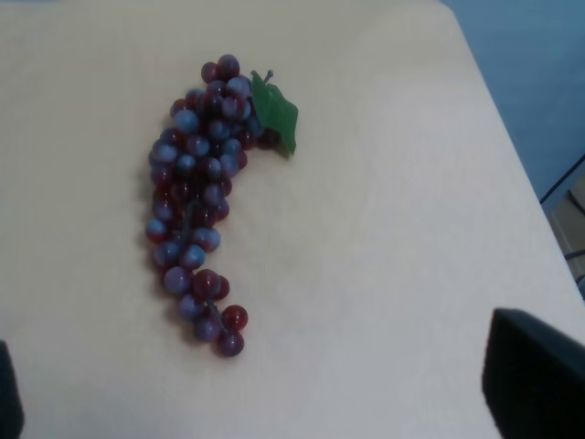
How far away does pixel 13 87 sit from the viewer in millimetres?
494

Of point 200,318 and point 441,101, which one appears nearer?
point 200,318

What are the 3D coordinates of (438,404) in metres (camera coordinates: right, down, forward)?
(0.092, 0.113, 0.369)

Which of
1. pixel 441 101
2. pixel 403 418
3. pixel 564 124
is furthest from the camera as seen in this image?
pixel 564 124

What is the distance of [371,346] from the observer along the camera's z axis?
1.271ft

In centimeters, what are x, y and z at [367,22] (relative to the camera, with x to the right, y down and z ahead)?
(7.2, -21.5, 58.2)

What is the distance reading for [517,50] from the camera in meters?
0.754

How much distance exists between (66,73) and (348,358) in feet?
1.170

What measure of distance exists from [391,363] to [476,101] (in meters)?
0.276

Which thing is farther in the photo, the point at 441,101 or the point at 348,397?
the point at 441,101

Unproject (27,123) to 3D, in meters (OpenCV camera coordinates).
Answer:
(-0.225, -0.090, 0.473)

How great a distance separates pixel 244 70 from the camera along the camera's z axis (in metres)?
0.529

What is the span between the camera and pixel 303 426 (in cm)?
35.5

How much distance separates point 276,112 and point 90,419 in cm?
26.3

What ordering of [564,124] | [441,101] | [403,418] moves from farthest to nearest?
[564,124] → [441,101] → [403,418]

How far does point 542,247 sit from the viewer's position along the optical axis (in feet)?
1.456

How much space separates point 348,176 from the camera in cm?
46.9

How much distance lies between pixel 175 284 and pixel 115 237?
8.1 cm

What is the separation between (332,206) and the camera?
451mm

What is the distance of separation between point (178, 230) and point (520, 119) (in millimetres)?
661

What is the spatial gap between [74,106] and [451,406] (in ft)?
1.266

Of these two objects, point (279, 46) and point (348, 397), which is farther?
point (279, 46)

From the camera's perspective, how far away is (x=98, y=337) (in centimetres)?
37.7
